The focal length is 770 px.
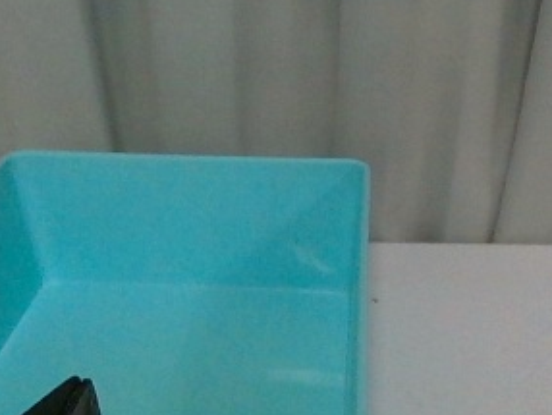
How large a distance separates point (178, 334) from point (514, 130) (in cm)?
27.5

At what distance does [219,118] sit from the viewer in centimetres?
54.8

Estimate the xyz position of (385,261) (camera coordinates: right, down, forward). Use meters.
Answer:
(0.082, 0.041, 0.576)

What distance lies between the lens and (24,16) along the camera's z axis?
0.50m

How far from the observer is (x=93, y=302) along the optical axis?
0.54m

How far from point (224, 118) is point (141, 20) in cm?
8.6

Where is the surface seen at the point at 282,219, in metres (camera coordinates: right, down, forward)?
(0.005, 0.008, 0.518)

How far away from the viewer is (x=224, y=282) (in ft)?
1.80

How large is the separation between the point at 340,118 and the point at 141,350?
8.19 inches

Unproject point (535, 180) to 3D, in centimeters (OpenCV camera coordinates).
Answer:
(19.2, -2.0, 55.7)

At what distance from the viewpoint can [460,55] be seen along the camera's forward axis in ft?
1.68

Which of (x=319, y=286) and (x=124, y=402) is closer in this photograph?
(x=124, y=402)

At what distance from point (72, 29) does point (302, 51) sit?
0.492 ft

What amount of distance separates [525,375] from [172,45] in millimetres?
313

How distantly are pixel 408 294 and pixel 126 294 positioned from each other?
19.9 centimetres

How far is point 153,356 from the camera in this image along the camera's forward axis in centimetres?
49.2

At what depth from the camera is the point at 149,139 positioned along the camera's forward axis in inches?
22.18

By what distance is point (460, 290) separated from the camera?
0.54 metres

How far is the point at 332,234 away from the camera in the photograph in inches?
20.47
